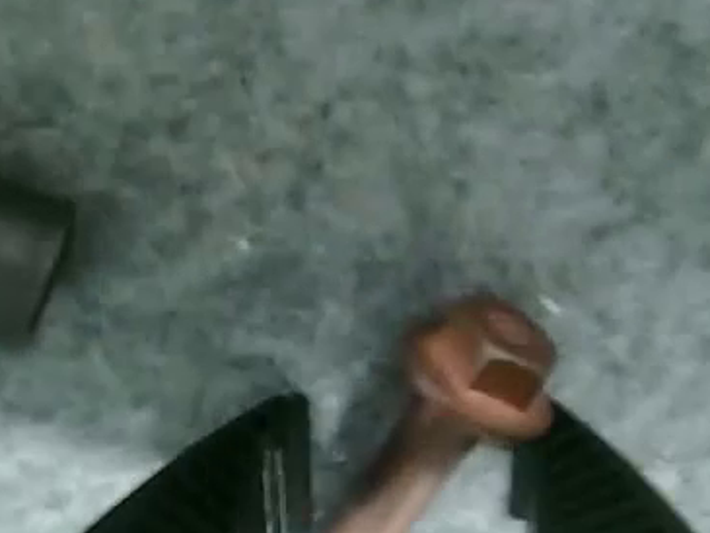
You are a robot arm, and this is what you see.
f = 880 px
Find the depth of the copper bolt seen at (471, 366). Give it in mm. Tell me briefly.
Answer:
Roughly 100 mm from the viewpoint.
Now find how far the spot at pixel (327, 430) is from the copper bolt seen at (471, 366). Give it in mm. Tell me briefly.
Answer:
29 mm
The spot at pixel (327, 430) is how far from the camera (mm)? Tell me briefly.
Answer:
Looks like 121 mm.
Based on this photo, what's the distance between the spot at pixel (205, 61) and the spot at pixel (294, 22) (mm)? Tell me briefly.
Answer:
approx 11 mm
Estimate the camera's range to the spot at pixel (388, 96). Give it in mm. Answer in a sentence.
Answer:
It's about 101 mm away.
